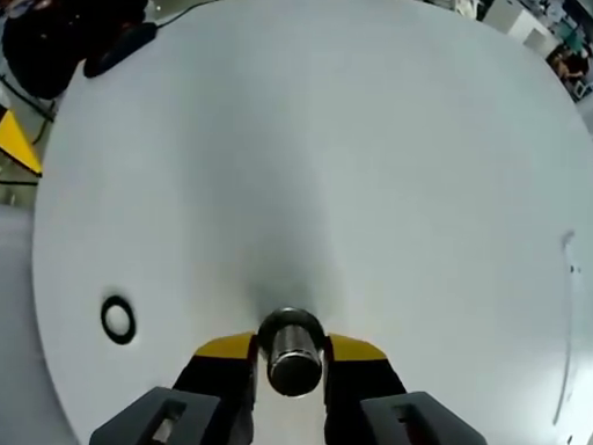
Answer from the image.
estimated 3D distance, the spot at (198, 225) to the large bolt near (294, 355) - 107 mm
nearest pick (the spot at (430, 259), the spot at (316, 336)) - the spot at (316, 336)
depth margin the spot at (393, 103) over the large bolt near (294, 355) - 109 mm
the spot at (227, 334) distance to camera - 132 mm
